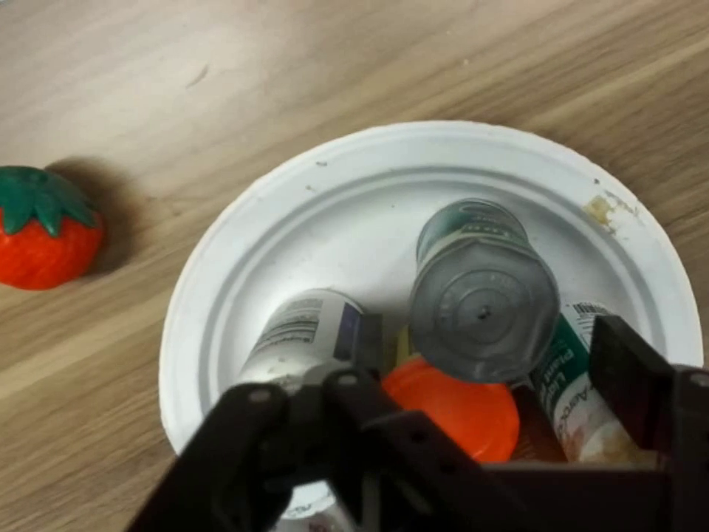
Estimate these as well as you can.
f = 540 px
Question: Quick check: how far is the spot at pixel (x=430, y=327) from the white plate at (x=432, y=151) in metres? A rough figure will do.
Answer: around 0.07 m

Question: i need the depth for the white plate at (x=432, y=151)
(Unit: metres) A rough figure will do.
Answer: around 0.19 m

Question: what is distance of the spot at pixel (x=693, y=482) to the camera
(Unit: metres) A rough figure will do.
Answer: around 0.08 m

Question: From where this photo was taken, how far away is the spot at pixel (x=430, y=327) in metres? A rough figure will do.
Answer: around 0.15 m

